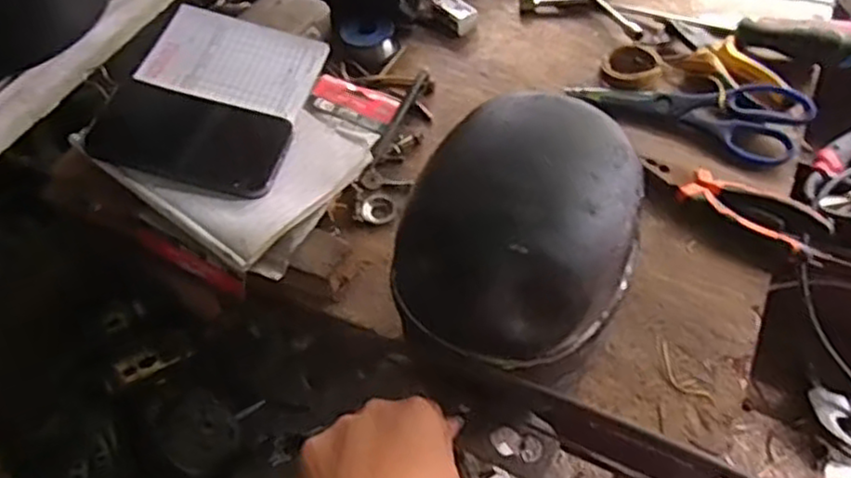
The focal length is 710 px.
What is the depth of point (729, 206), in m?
0.583
